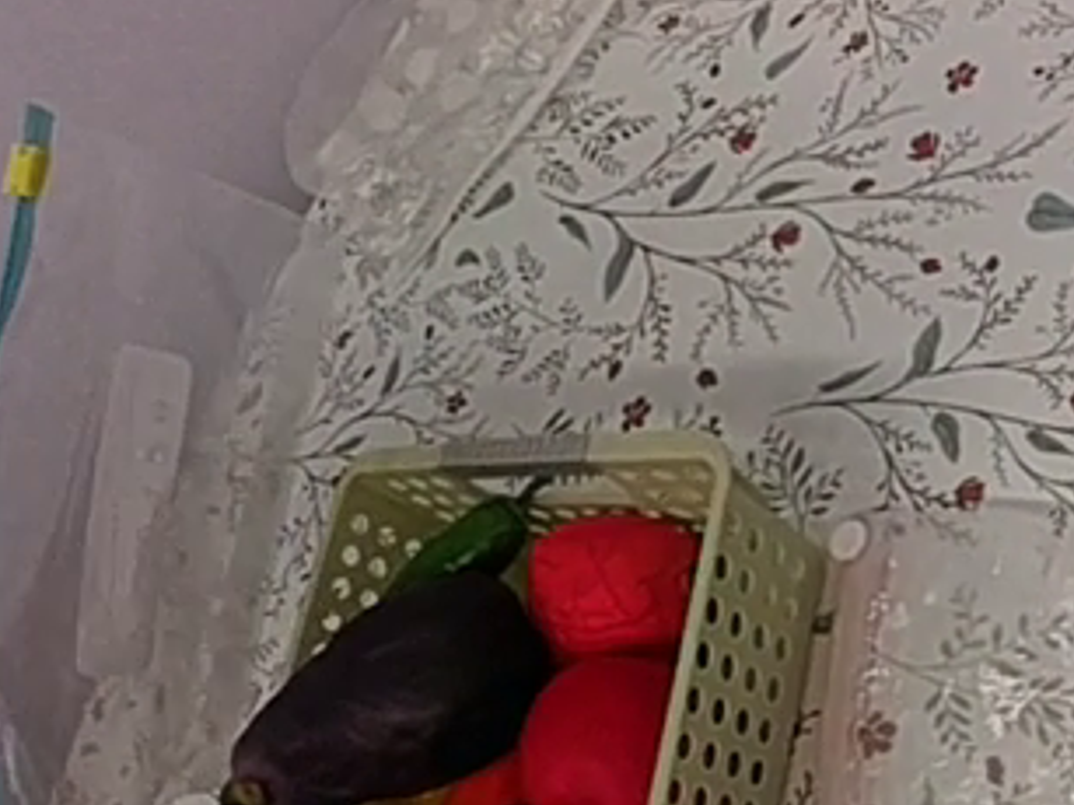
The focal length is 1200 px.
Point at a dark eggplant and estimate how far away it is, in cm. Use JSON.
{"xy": [418, 694], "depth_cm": 40.5}
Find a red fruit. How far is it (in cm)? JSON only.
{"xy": [589, 750], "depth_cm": 37.5}
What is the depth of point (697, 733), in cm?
36.8
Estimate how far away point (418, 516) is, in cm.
52.3
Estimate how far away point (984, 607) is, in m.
0.404
